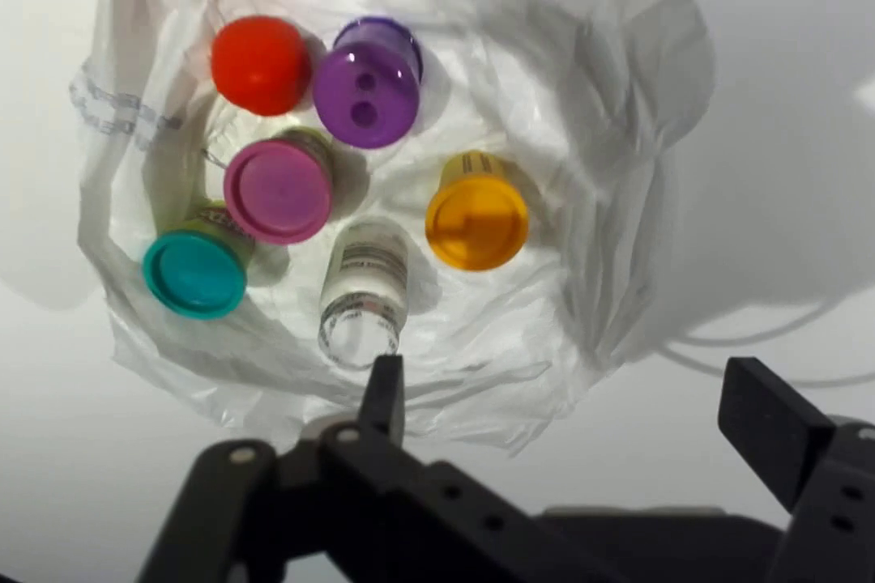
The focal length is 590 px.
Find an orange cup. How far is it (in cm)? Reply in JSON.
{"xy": [477, 221], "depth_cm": 29.6}
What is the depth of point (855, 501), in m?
0.089
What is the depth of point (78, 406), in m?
0.452
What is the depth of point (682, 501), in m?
0.511
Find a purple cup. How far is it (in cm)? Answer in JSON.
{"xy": [369, 93], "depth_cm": 25.1}
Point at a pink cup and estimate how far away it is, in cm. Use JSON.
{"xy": [279, 191], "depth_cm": 28.3}
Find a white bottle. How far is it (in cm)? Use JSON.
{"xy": [365, 266], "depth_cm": 30.1}
